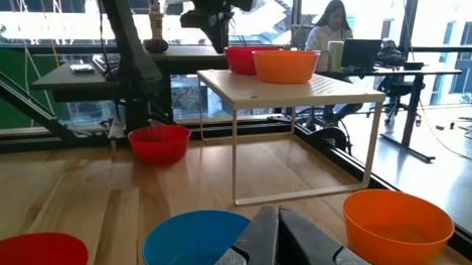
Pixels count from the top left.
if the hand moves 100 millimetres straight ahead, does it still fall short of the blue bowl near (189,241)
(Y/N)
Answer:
Y
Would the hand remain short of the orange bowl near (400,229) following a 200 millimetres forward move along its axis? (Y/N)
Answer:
Y
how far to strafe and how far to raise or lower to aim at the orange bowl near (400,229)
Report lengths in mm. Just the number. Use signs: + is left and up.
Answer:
(-177, -165)
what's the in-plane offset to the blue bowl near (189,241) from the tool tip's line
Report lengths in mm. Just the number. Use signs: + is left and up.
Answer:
(+78, -154)
